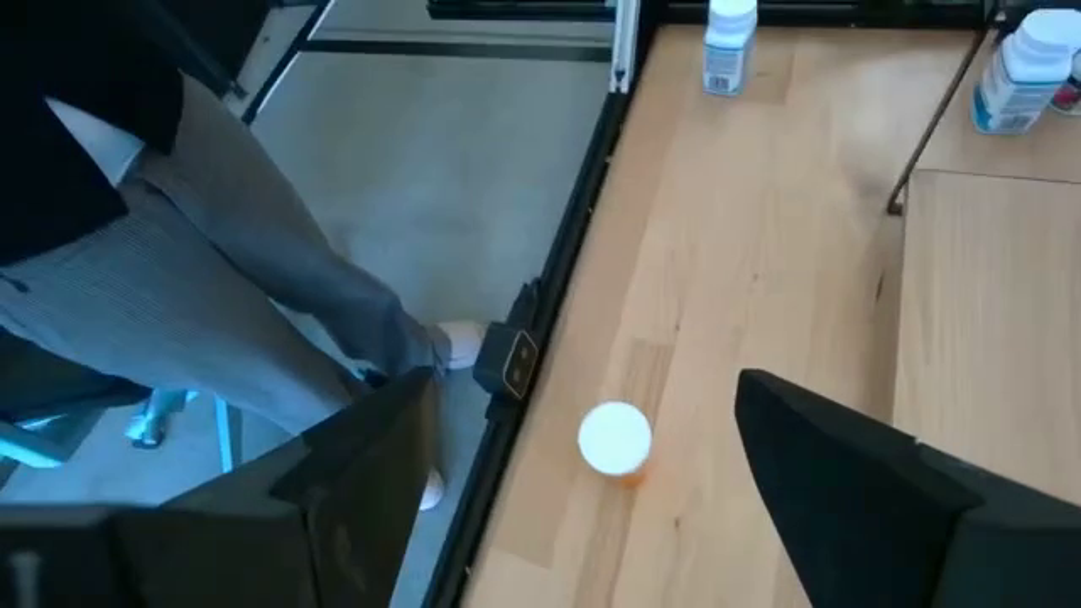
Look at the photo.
Can you estimate how wide the white cap @ x=613, y=431 actually is, in cm? Format: JSON
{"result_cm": 4.5}
What's the length of the vector from the bottle @ x=718, y=78 to the white cap @ x=613, y=431, in cm? Format: JSON
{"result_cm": 36.5}
